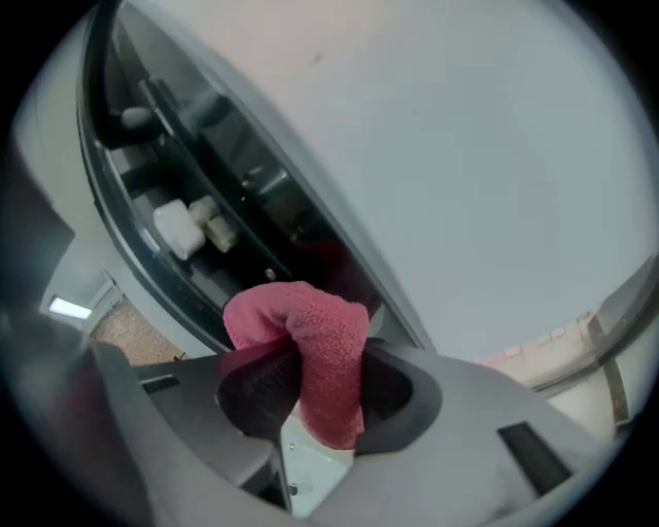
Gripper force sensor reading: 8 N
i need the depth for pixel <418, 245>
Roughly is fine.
The distance from the camera to pixel <418, 245> is 8 cm.
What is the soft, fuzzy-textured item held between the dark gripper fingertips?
It is a folded piece of pinkish-red cloth.
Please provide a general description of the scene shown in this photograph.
The photograph is a wide-angle, circular view from a camera mounted above a gripper, whose jaws hold a soft pinkish-red item. Beyond it is a dark, glossy panel or recess with a few small, pale objects, next to a large, smooth, whitish surface. The corners of the image are black.
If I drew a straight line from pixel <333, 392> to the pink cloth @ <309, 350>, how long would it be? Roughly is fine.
Measured in 3D, the distance from pixel <333, 392> to the pink cloth @ <309, 350> is 3 cm.
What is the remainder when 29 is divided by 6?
The remainder is 5.
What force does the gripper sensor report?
The gripper sensor reports a force of 8 N.
